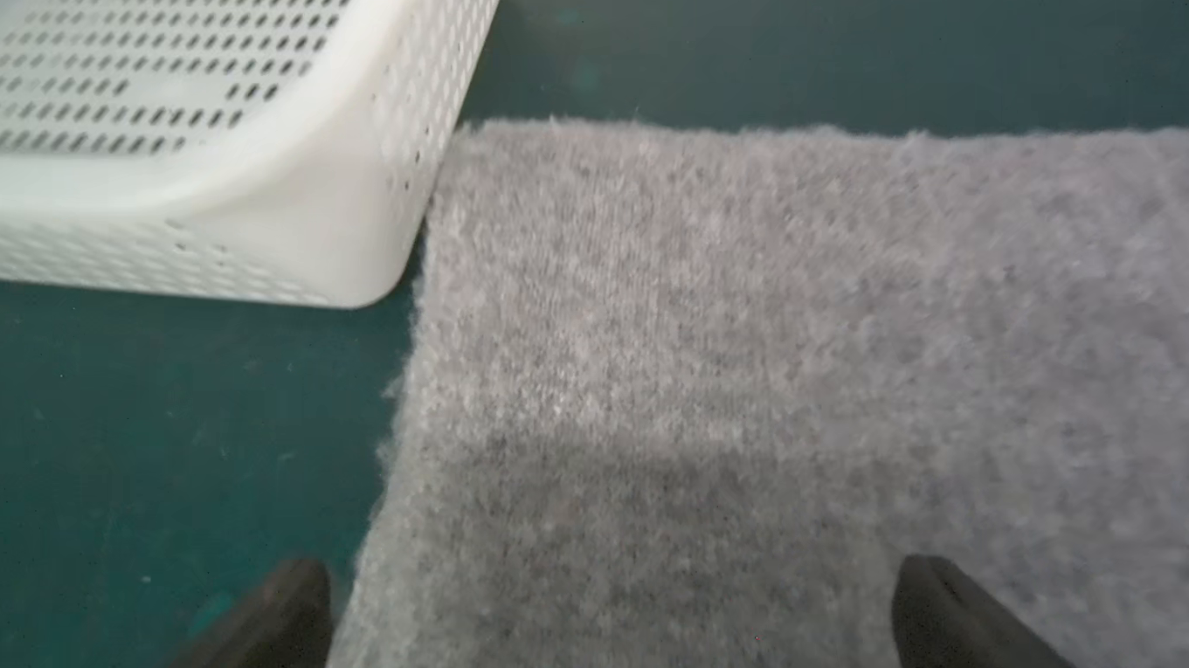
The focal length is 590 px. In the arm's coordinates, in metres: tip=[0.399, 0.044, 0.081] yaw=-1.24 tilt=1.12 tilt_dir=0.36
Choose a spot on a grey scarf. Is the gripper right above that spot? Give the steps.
Grey scarf: at (743, 337)
Where the gripper would land: (619, 653)
Offset right in the image ≈ 0.036 m
Offset up in the image ≈ 0.068 m
Image right, in the arm's axes = (cos(yaw), sin(yaw)) = (cos(-1.24), sin(-1.24)) = (0.325, -0.946)
Image up, in the arm's axes = (-sin(yaw), cos(yaw)) = (0.946, 0.325)
Move = offset right × image right + offset up × image up = 0.036 × (0.325, -0.946) + 0.068 × (0.946, 0.325) = (0.076, -0.012) m
Goal = tip + move = (0.399, 0.044) + (0.076, -0.012) = (0.475, 0.032) m
Length of the move = √(0.076² + (-0.012)²) = 0.077 m
Lined up (within 0.02 m)? 0.077 ≥ 0.02, so no
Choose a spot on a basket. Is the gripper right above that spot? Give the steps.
Basket: at (107, 182)
Where the gripper would land: (619, 653)
Offset right in the image ≈ -0.099 m
Offset up in the image ≈ 0.065 m
Image right, in the arm's axes = (cos(yaw), sin(yaw)) = (cos(-1.24), sin(-1.24)) = (0.325, -0.946)
Image up, in the arm's axes = (-sin(yaw), cos(yaw)) = (0.946, 0.325)
Move = offset right × image right + offset up × image up = -0.099 × (0.325, -0.946) + 0.065 × (0.946, 0.325) = (0.029, 0.115) m
Goal = tip + move = (0.399, 0.044) + (0.029, 0.115) = (0.428, 0.159) m
Length of the move = √(0.029² + 0.115²) = 0.119 m
Lined up (within 0.02 m)? 0.119 ≥ 0.02, so no
